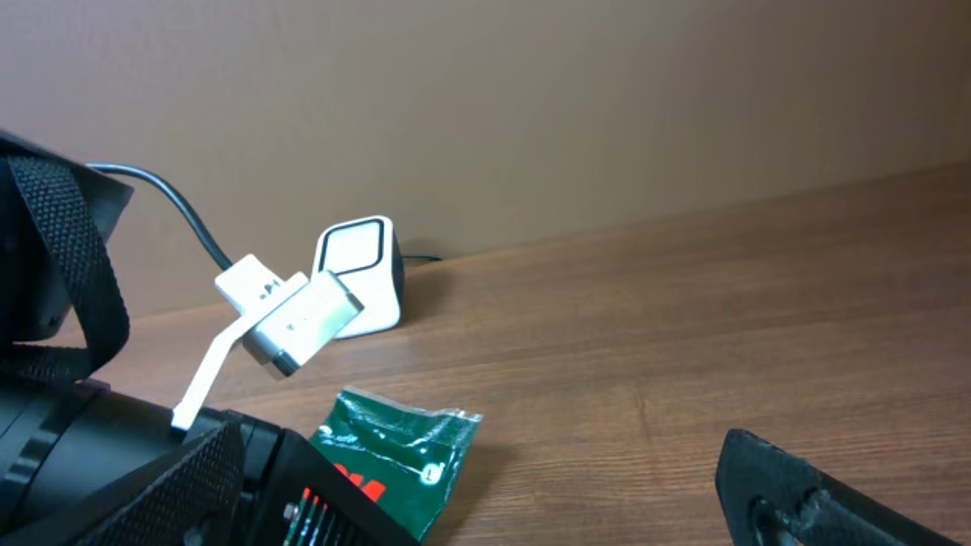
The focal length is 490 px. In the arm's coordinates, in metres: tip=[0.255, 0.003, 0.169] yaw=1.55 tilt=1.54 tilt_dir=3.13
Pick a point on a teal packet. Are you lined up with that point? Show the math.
Teal packet: pixel (396, 446)
Going straight down, the gripper lands: below the picture
Offset right in the picture ≈ -0.096 m
Offset up in the picture ≈ 0.176 m
Picture right, in the arm's axes = (cos(yaw), sin(yaw)) = (cos(1.55), sin(1.55)) = (0.021, 1.000)
Picture up, in the arm's axes = (-sin(yaw), cos(yaw)) = (-1.000, 0.021)
Move = offset right × picture right + offset up × picture up = -0.096 × (0.021, 1.000) + 0.176 × (-1.000, 0.021) = (-0.178, -0.092) m
Goal = tip + move = (0.255, 0.003) + (-0.178, -0.092) = (0.077, -0.089) m
Length of the move = √((-0.178)² + (-0.092)²) = 0.200 m
Lined up (within 0.02 m)? 0.200 ≥ 0.02, so no
